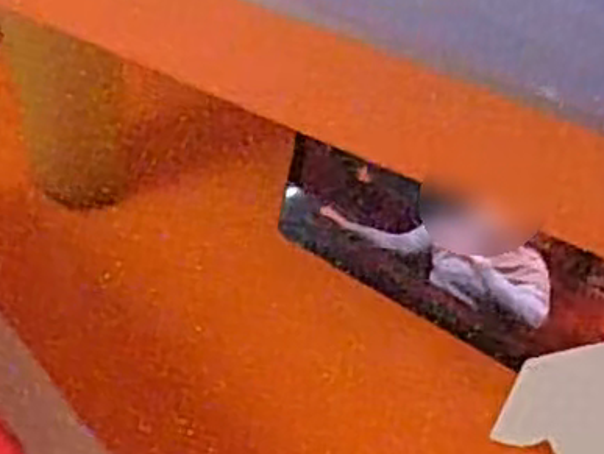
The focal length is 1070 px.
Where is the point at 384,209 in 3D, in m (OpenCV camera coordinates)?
(0.049, -0.010, 0.647)

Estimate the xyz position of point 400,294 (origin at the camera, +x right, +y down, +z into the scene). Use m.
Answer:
(0.057, 0.040, 0.636)

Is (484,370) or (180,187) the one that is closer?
(484,370)

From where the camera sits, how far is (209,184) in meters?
0.688

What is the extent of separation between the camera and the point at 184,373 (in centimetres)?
63.5

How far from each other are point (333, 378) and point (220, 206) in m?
0.133

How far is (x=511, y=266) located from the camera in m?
0.604

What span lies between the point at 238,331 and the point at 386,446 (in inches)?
4.39

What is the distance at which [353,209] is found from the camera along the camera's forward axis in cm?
65.3

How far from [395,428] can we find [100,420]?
0.172 m

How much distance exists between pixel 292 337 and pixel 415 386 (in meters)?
0.078

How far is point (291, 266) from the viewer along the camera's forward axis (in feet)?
2.159

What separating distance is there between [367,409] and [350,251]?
95mm

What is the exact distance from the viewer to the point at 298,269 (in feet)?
2.154

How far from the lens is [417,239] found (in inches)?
24.87

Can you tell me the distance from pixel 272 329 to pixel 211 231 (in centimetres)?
7.6

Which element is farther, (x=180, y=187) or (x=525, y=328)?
(x=180, y=187)

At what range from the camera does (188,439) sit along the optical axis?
2.056 feet

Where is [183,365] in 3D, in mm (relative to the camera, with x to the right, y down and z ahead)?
(-71, 84, 636)

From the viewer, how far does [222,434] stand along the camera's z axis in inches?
24.65
